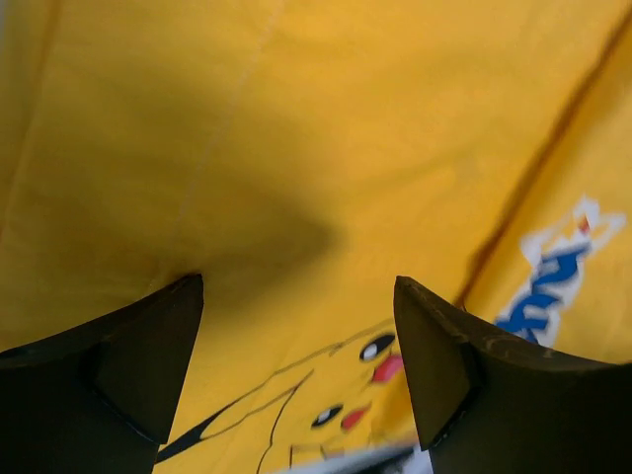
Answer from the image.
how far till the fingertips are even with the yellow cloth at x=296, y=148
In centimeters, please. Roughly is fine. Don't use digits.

Three centimetres

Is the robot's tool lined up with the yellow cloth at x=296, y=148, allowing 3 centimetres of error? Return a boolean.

False

